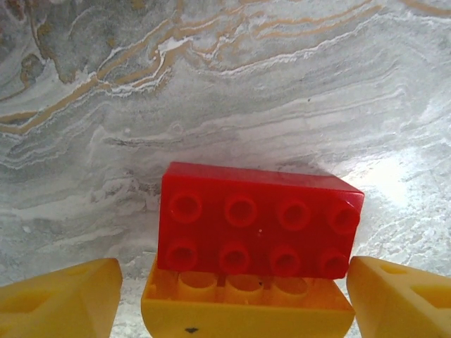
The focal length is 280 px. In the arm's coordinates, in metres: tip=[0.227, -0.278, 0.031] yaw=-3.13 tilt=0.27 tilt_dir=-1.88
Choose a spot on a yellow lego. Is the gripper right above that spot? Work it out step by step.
Yellow lego: at (246, 306)
Going straight down, the gripper lands at: (232, 273)
Error right in the image ≈ 0.003 m
Error up in the image ≈ -0.002 m
Image right, in the arm's axes = (cos(yaw), sin(yaw)) = (cos(-3.13), sin(-3.13)) = (-1.000, -0.012)
Image up, in the arm's axes = (-sin(yaw), cos(yaw)) = (0.012, -1.000)
Move = error right · image right + error up · image up = 0.003 · (-1.000, -0.012) + (-0.002) · (0.012, -1.000) = (-0.003, 0.002) m
New position = tip + move = (0.227, -0.278) + (-0.003, 0.002) = (0.224, -0.276) m
Distance to move = √((-0.003)² + 0.002²) = 0.004 m
Lined up (within 0.02 m)? 0.004 < 0.02, so yes
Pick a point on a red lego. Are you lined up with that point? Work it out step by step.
Red lego: at (257, 225)
Going straight down, the gripper lands at: (232, 273)
Error right in the image ≈ 0.007 m
Error up in the image ≈ 0.019 m
Image right, in the arm's axes = (cos(yaw), sin(yaw)) = (cos(-3.13), sin(-3.13)) = (-1.000, -0.012)
Image up, in the arm's axes = (-sin(yaw), cos(yaw)) = (0.012, -1.000)
Move = error right · image right + error up · image up = 0.007 · (-1.000, -0.012) + 0.019 · (0.012, -1.000) = (-0.007, -0.019) m
New position = tip + move = (0.227, -0.278) + (-0.007, -0.019) = (0.220, -0.297) m
Distance to move = √((-0.007)² + (-0.019)²) = 0.02025 m
Lined up (within 0.02 m)? 0.02025 ≥ 0.02, so no
